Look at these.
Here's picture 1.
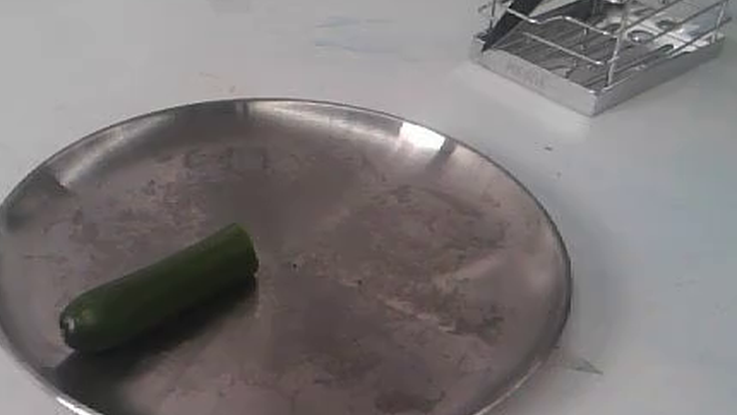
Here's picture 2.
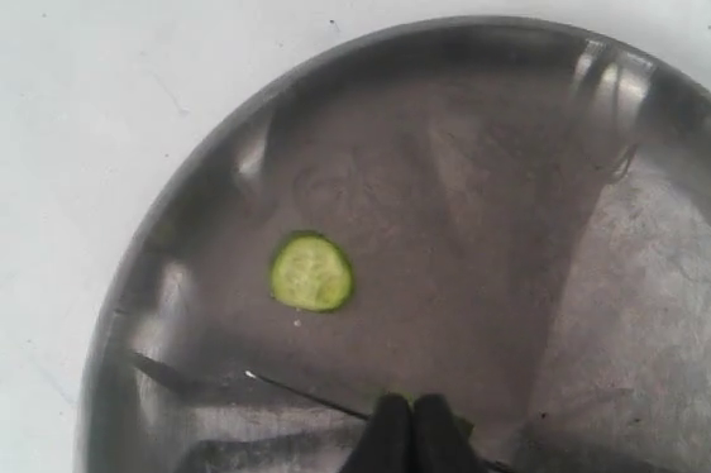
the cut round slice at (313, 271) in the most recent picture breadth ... 1.0 inches.
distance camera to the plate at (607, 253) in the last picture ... 9.0 inches.
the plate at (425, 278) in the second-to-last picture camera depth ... 15.1 inches.
